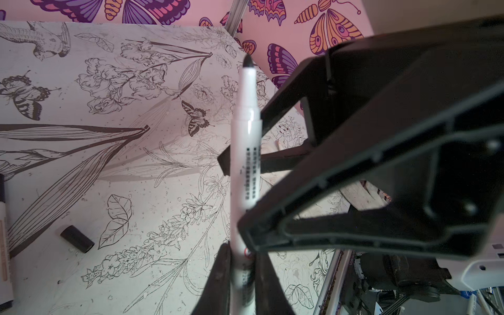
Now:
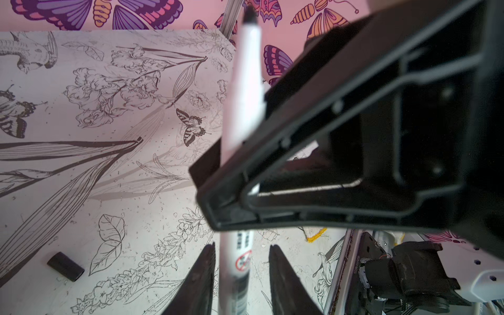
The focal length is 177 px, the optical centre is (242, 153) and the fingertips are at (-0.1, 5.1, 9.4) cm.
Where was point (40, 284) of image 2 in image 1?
[54, 254]
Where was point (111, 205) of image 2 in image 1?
[119, 186]
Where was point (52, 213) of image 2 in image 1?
[65, 190]
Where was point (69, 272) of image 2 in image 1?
[80, 245]
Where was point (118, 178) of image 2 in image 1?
[126, 162]
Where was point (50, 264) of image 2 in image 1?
[63, 236]
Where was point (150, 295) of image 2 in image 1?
[154, 271]
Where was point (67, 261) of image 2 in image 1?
[78, 234]
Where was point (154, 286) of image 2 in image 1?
[158, 263]
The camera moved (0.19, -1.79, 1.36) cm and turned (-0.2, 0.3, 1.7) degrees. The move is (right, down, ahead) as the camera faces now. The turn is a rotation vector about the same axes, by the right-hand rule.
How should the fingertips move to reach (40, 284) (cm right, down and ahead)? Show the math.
Match in image 1: (54, 254)
Lens distortion: small
With the camera's turn undone = (54, 254) rotated by (0.2, -0.3, -1.7) degrees = (55, 259)
Parallax in y = 259 - 284 = -25 px
Pixels from centre = 259 - 153 = 106 px
Depth = (focal length * move down - pixels from centre * move ahead) / parallax = (177 * (-1.79) - 106 * 1.36) / (-25) = (-316.83 - 144.16) / (-25) = -460.99 / (-25) = 18.4 cm
Right of the camera ~ -21.0 cm
Down from the camera ~ 12.9 cm
Offset = (right, down, depth) - fingertips = (-21.0, 12.9, 18.4) - (-0.1, 5.1, 9.4) = (-20.9, 7.8, 9.0) cm
If I closed now, would that point be between the fingertips? no
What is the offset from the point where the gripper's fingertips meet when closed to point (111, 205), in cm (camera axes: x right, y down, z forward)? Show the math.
Match in image 1: (119, 186)
Lens distortion: small, but non-square pixels can throw off triangulation
Depth by eye ~ 25.1 cm
Right of the camera ~ -18.4 cm
Down from the camera ~ 6.9 cm
Offset = (right, down, depth) - fingertips = (-18.4, 6.9, 25.1) - (-0.1, 5.1, 9.4) = (-18.3, 1.8, 15.7) cm
If I closed now, would that point be between the fingertips? no
